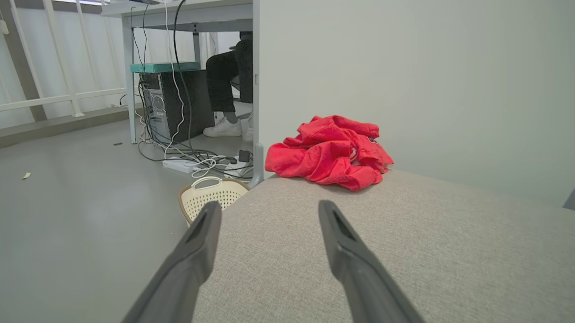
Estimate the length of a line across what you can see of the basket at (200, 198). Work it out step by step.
True size ≈ 23.2 cm
Endpoints: (180, 208), (239, 181)
Size in the image = √((239 - 180)² + (208 - 181)²) = 65 px
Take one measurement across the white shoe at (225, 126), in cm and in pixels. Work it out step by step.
True size ≈ 25.5 cm
Endpoints: (208, 127), (240, 126)
Size in the image = √((240 - 208)² + (127 - 126)²) = 32 px
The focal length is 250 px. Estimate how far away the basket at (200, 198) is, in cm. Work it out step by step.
Distance from the camera = focal length × true size / size in the image = 250 × 23.2 / 65 = 89.2 cm
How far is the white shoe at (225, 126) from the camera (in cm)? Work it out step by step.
Distance from the camera = focal length × true size / size in the image = 250 × 25.5 / 32 = 199.2 cm
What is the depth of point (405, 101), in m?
0.701
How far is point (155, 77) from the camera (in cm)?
149.6
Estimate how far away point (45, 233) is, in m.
0.927
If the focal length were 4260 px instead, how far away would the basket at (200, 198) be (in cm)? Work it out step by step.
Distance from the camera = focal length × true size / size in the image = 4260 × 23.2 / 65 = 1520.5 cm
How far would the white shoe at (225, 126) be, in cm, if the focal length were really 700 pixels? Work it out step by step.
Distance from the camera = focal length × true size / size in the image = 700 × 25.5 / 32 = 557.8 cm
